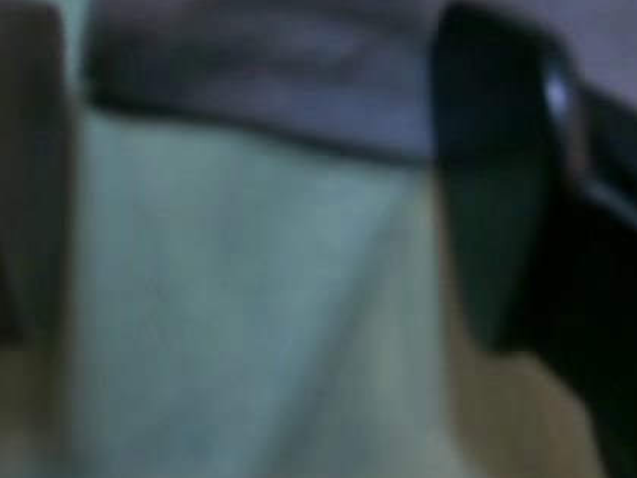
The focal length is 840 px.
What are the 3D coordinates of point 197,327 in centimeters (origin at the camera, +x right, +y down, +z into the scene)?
(-1.8, 1.3, 12.6)

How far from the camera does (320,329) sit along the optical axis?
0.126m

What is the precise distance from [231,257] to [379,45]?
0.038 m

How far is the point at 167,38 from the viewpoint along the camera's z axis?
0.389 ft

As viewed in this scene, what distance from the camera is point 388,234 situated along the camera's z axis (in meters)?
0.125

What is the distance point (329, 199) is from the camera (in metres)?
0.124

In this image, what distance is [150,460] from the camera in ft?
0.417

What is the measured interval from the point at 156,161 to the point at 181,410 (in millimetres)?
37

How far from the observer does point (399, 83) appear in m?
0.122

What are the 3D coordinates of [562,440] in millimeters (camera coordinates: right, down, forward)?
(35, 28, 130)

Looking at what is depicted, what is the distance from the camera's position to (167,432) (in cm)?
12.7

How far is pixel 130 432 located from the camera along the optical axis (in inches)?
4.99

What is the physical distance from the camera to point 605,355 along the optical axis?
0.084 metres

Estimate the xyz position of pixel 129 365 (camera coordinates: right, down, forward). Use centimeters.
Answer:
(-2.8, 1.8, 12.6)
